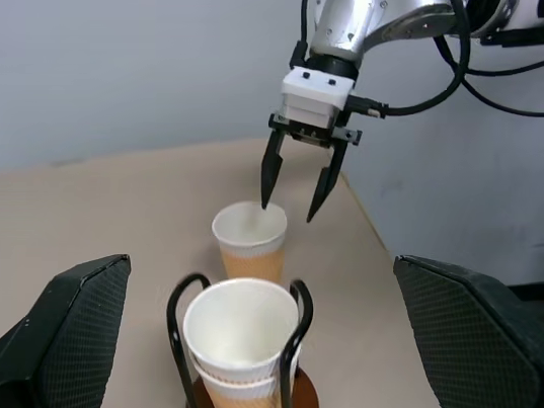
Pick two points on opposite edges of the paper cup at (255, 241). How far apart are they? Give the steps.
Real size ≈ 6.1 cm
Endpoints: (216, 238), (282, 243)
Size in pixels = √((282 - 216)² + (243 - 238)²) = 66 px
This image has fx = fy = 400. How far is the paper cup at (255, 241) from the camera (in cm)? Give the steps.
Distance = focal length × real size / size in pixels = 400 × 6.1 / 66 = 37.0 cm
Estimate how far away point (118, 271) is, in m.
0.095
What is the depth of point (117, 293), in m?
0.093
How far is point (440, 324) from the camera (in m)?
0.082
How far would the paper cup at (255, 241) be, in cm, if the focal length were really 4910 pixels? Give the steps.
Distance = focal length × real size / size in pixels = 4910 × 6.1 / 66 = 453.8 cm
